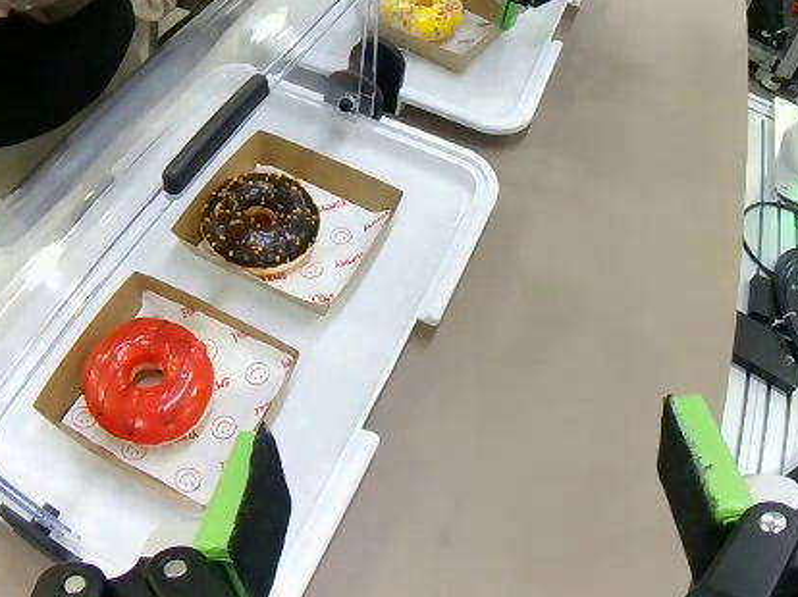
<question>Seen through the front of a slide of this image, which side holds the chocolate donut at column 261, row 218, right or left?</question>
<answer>Left.</answer>
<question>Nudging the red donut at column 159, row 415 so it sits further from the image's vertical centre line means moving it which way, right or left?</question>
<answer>Left.</answer>
